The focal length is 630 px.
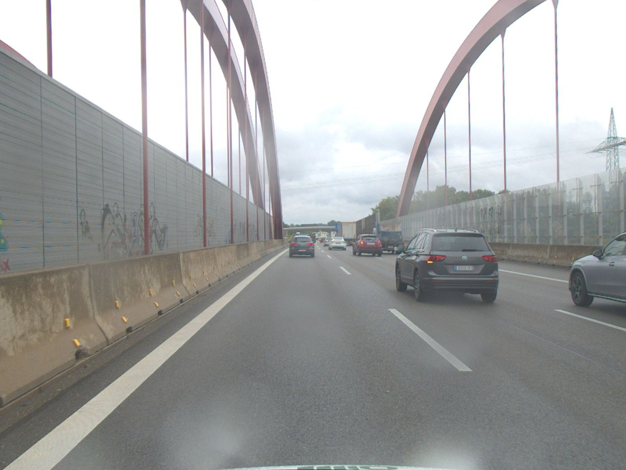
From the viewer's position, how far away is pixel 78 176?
49.7 ft

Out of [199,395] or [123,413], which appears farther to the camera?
[199,395]

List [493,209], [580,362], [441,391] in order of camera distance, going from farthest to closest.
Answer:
[493,209] > [580,362] > [441,391]

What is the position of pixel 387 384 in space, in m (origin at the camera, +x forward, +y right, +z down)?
(6.46, 0.76, 1.46)

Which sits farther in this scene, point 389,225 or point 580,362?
point 389,225

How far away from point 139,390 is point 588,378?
475 cm

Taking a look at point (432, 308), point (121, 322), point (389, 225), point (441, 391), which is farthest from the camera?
point (389, 225)

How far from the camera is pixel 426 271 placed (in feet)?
45.7

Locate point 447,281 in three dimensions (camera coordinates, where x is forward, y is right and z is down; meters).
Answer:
(12.79, 2.71, 0.90)

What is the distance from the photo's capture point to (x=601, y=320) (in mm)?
11514

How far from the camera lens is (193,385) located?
20.7 feet

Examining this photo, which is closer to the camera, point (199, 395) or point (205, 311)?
point (199, 395)

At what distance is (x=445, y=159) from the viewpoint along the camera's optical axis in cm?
6676

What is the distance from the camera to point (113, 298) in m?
8.77

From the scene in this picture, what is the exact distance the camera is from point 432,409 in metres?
5.59

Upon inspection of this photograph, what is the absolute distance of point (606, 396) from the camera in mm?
5994

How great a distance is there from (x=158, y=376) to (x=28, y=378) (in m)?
1.39

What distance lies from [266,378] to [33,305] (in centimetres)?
243

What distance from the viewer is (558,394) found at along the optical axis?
6.13 meters

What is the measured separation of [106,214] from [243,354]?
35.3 feet

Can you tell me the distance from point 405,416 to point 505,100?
149 ft

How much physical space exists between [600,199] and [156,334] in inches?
999

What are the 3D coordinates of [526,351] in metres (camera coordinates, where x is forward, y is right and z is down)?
(8.37, 2.82, 1.47)
